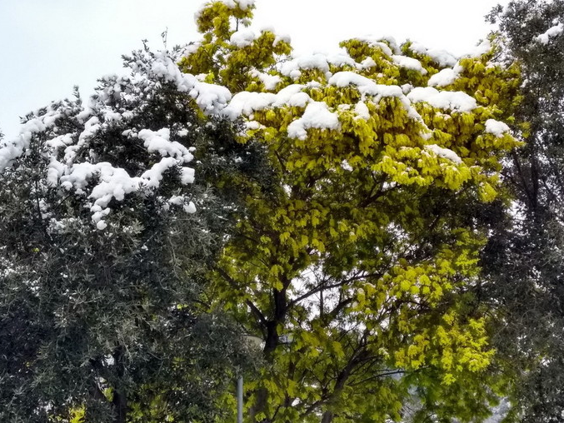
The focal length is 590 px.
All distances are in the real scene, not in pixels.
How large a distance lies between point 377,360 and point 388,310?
2263mm

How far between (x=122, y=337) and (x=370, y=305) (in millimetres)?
4599

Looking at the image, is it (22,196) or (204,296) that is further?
(204,296)

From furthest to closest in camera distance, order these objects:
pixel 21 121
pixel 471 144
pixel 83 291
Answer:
pixel 471 144, pixel 21 121, pixel 83 291

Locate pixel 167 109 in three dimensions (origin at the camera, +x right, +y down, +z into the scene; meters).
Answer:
(-1.56, -1.40, 8.08)

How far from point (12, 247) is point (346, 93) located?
486 centimetres

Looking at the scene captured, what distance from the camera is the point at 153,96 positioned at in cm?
791

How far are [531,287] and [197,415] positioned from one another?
5795 millimetres

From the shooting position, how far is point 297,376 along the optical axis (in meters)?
11.2

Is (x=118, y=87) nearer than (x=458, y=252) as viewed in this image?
Yes

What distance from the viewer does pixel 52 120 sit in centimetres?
784

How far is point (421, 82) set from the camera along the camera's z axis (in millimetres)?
10452

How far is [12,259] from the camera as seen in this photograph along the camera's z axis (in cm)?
655

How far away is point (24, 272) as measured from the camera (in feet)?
20.9

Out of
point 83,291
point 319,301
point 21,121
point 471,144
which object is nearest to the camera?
point 83,291

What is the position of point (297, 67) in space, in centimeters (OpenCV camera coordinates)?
(26, -234, 956)

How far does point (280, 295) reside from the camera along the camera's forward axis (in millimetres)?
10817

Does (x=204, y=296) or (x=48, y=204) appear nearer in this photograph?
(x=48, y=204)

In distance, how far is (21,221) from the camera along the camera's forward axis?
6810 mm

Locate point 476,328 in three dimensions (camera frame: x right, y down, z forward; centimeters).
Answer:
(301, 181, 912)

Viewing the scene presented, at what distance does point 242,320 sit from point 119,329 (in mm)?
5084

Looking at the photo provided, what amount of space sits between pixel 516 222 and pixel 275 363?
196 inches

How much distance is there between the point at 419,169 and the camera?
8.54 meters
